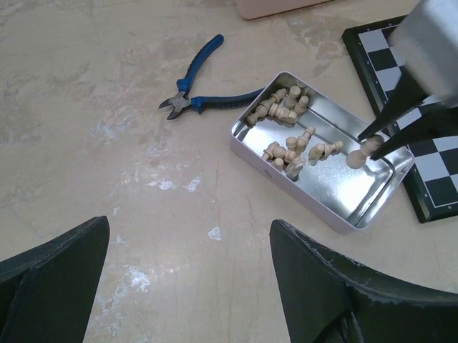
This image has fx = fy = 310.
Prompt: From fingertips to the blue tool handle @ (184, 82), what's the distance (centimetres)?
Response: 32.2 cm.

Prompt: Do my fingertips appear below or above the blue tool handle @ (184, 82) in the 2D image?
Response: Below.

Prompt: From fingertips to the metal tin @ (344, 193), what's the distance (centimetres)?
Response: 30.5 cm.

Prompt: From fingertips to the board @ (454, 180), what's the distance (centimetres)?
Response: 38.2 cm.

